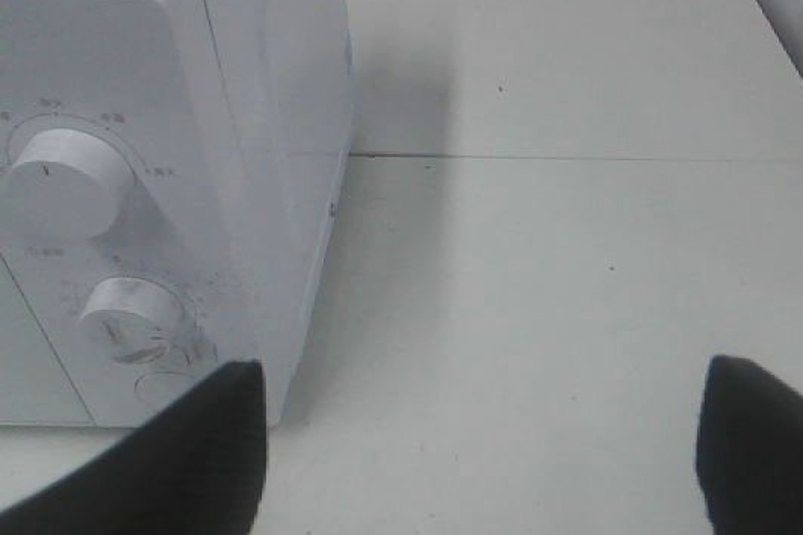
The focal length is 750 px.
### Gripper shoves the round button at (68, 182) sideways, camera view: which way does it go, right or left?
Left

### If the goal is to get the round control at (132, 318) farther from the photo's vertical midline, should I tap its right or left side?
Right

